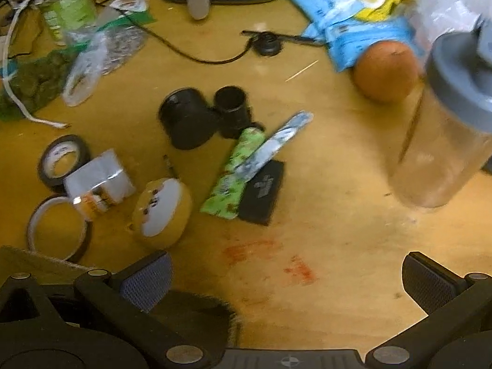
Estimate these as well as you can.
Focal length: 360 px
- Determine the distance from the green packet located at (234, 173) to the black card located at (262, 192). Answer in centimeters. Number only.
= 3.4
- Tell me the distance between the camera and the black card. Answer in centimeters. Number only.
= 34.6
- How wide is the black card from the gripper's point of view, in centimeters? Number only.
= 3.3
